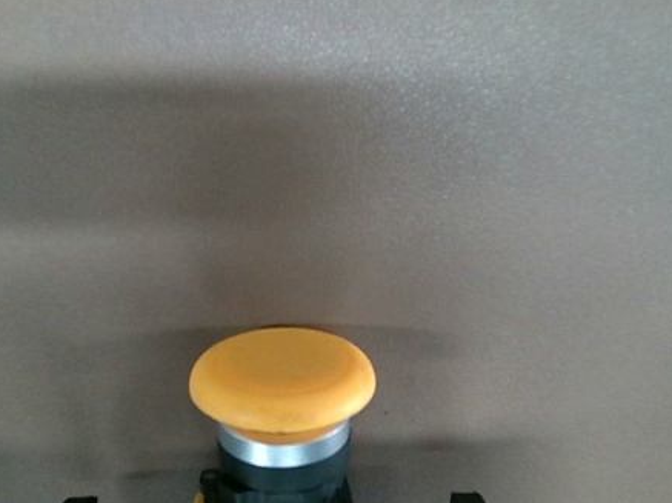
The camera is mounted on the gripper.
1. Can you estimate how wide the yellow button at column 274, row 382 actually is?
Looks like 1.6 in.
